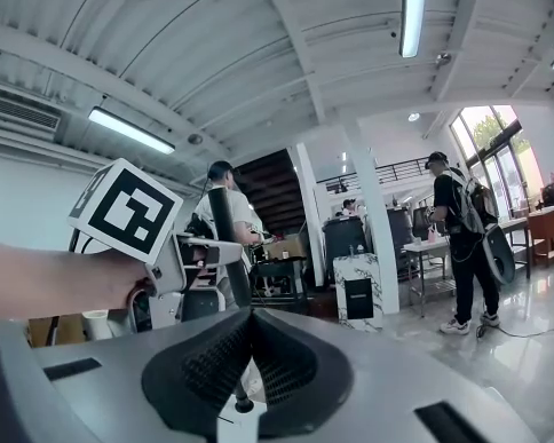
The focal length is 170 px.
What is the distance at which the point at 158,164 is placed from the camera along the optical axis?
3.075 m

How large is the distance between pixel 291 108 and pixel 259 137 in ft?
2.693

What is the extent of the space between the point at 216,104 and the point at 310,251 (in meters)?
2.795

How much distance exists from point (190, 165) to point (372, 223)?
3554mm

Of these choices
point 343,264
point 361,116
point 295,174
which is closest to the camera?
point 343,264

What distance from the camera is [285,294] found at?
8.950 feet

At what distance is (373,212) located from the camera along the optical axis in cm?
233.9

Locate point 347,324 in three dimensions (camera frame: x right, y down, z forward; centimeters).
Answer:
(87.8, 123.5, 190.7)

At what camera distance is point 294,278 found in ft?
7.363

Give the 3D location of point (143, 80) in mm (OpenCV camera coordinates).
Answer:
(-1563, -1746, 1354)

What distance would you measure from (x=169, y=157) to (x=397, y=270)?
14.982 ft

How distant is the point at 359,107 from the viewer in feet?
8.291

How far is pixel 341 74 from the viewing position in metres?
1.967

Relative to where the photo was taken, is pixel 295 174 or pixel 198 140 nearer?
pixel 198 140

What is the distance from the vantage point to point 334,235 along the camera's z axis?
2772 millimetres

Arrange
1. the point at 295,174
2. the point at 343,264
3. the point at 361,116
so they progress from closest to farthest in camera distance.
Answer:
the point at 343,264
the point at 361,116
the point at 295,174

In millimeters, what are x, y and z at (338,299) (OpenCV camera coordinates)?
(750, 927, 1981)

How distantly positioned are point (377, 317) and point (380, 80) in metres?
3.254

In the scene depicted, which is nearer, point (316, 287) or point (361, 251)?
point (361, 251)

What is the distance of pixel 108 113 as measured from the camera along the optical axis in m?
1.230

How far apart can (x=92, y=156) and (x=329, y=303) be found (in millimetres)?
4621

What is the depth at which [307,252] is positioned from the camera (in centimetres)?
298.5

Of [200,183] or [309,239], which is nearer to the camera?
[309,239]
